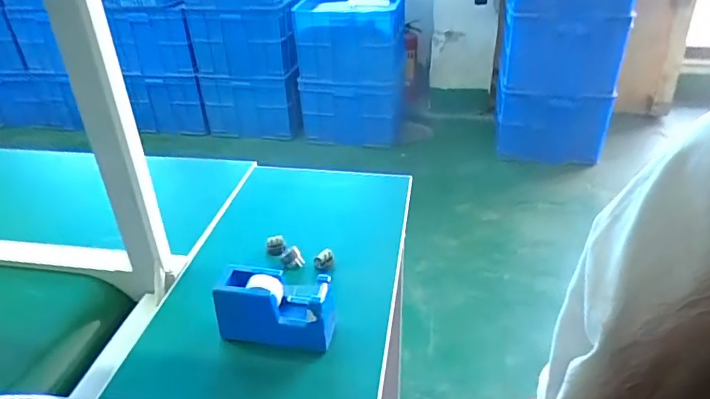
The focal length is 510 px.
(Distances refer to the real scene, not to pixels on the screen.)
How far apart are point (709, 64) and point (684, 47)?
23.3cm

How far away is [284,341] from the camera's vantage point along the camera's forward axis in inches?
23.23

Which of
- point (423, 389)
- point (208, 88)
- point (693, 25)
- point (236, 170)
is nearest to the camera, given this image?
point (236, 170)

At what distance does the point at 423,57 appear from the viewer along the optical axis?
243.0 cm

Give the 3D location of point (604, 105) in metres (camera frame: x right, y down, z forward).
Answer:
(0.970, -0.363, 1.989)

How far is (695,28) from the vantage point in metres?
2.168

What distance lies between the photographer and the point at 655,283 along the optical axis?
260 millimetres

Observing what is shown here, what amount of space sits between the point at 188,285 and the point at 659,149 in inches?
100.14

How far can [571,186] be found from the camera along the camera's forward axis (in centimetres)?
224.5

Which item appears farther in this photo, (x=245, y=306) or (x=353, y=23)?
(x=353, y=23)

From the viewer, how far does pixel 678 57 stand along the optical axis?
89.58 inches

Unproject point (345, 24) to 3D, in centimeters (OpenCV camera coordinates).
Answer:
(-3.7, -65.6, 191.9)

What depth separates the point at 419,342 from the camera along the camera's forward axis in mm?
1498

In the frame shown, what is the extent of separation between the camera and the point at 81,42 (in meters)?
0.527

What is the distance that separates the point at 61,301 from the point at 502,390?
1.101 metres

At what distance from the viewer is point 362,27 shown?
2023 millimetres

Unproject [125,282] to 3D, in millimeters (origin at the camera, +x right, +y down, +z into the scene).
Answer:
(-324, 118, 725)

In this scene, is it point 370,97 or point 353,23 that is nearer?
point 353,23

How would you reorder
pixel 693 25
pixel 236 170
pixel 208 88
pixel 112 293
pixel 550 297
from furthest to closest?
pixel 208 88, pixel 693 25, pixel 550 297, pixel 236 170, pixel 112 293

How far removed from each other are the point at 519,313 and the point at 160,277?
1.253m

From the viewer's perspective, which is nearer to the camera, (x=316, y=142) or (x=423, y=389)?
(x=423, y=389)

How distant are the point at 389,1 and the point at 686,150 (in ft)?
6.835

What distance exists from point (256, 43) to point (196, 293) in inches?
76.61
